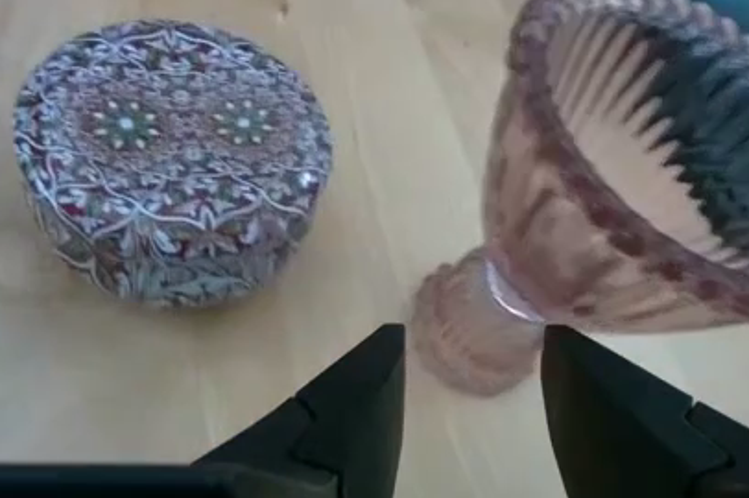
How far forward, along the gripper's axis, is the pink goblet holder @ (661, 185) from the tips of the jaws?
23 millimetres

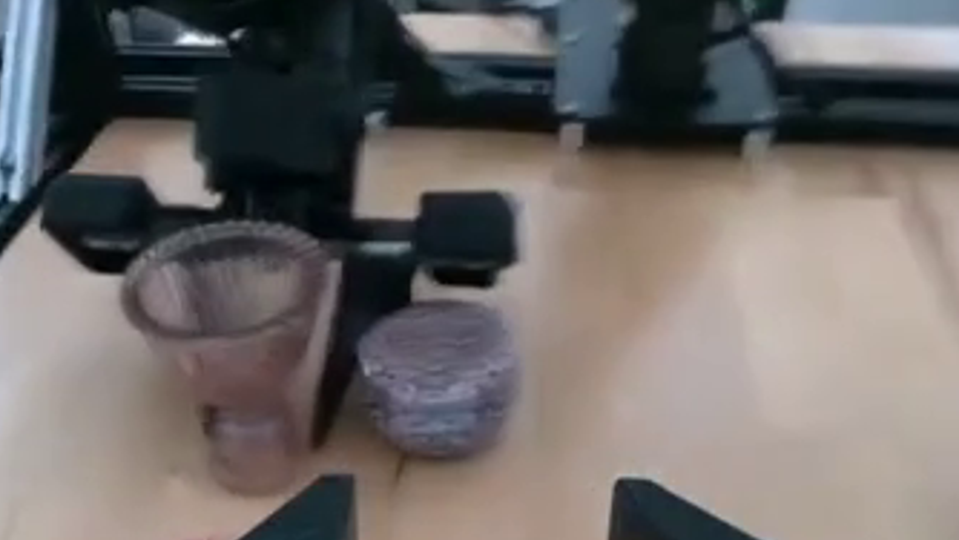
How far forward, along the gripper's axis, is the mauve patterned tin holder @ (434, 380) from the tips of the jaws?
226 millimetres

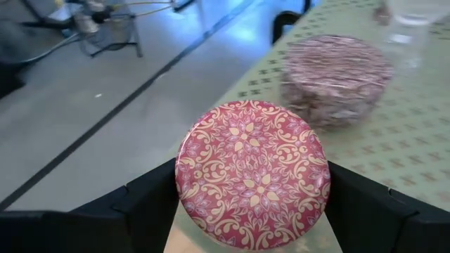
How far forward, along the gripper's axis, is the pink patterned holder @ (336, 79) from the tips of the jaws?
30 millimetres

